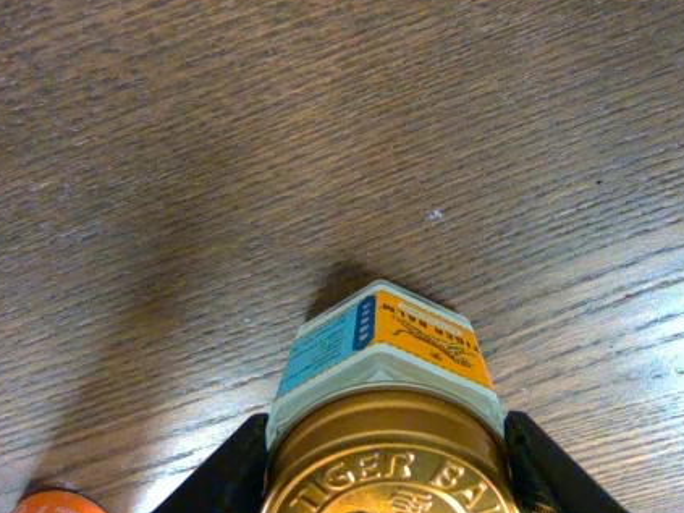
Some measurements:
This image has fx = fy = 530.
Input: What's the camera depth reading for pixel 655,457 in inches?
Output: 5.1 in
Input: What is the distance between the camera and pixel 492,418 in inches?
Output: 3.5 in
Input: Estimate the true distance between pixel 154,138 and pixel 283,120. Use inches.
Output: 1.1 in
